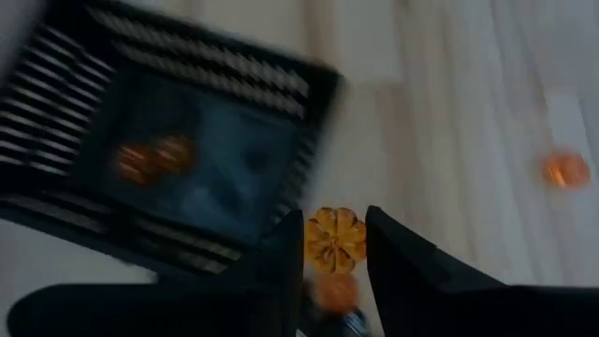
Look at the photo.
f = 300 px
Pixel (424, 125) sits 0.199 meters from the camera.
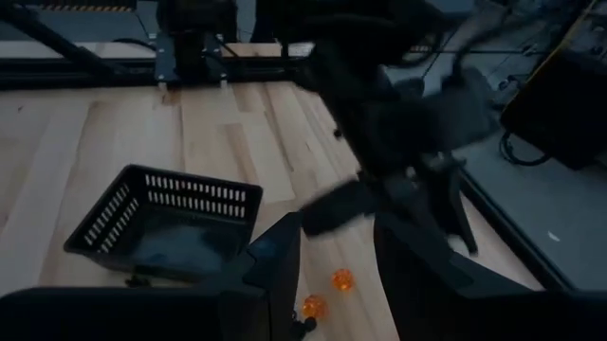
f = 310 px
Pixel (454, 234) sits 0.253 meters from the camera.
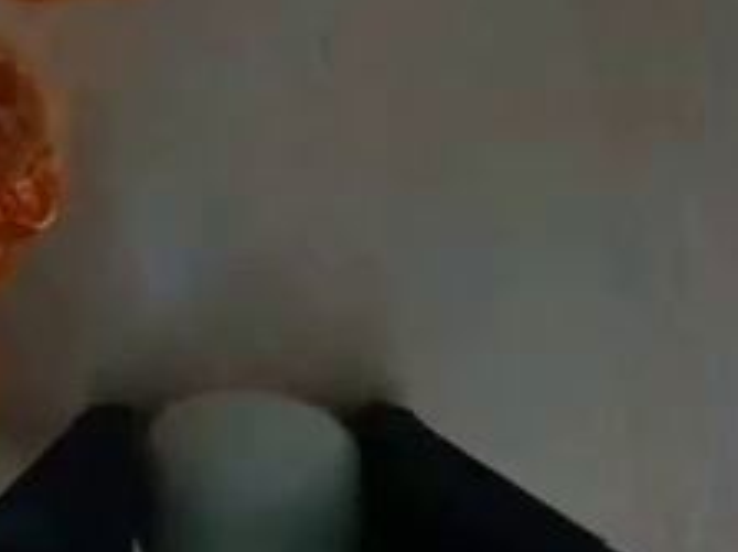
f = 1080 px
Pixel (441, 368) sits 0.106 meters from the camera.
